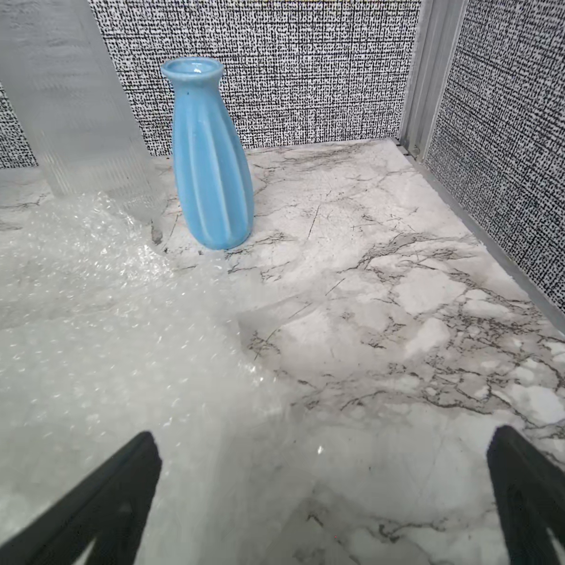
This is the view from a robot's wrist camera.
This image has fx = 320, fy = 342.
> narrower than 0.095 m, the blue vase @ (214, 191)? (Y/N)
Y
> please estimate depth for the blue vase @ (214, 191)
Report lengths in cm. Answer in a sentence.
The camera sees the blue vase @ (214, 191) at a depth of 23.3 cm.
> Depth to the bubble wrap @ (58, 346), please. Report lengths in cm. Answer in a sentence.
From the lens, the bubble wrap @ (58, 346) is about 21.1 cm away.
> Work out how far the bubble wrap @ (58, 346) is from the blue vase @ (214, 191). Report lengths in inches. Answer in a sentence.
In the real scene, the bubble wrap @ (58, 346) and the blue vase @ (214, 191) are separated by 5.6 in, point to point.
